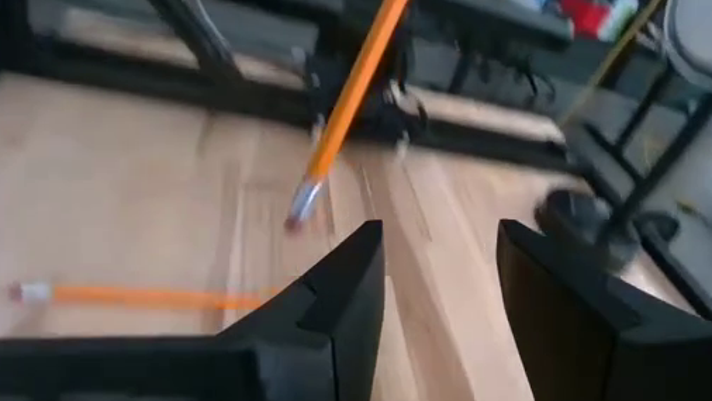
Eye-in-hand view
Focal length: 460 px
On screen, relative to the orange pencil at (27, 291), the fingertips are higher.
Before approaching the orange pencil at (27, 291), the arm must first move 0.24 m left and 0.12 m down.
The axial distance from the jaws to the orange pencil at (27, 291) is 0.13 m.
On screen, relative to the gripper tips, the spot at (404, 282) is lower.
